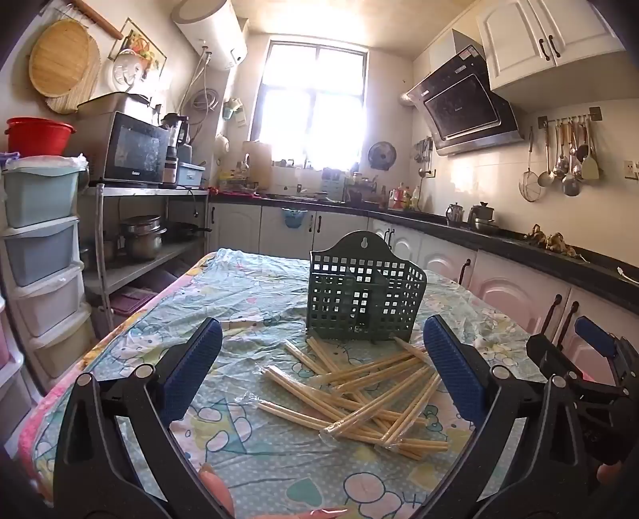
(1) What is the distance between the surface at column 423, row 384 and the surface at column 284, row 178, measured point to point, in metres? No need to be exact. Format: JSON
Solution: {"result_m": 2.3}
(2) quick q: the surface at column 158, row 267 under 0.9 meters from the cam? Format: JSON
Solution: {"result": false}
(3) How far off is the surface at column 165, row 246 from the surface at column 328, row 94, in metres? No need to be exact. Format: JSON
Solution: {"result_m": 2.2}
(4) What's the range from the camera to the surface at column 423, row 384, in metres? No need to be exact. Format: JSON
Solution: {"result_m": 0.3}
(5) For this photo, is the surface at column 129, row 201 or the surface at column 303, row 321 closer to the camera? Format: JSON
Solution: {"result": "surface at column 303, row 321"}
(6) Tell me the distance between the surface at column 129, row 201 and the surface at column 158, row 267. Report lengths in metres. No need to be exact. Format: JSON
Solution: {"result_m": 0.5}
(7) What distance separates the surface at column 328, row 94 from the camera, in metres? No need to be exact. Format: JSON
Solution: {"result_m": 2.2}
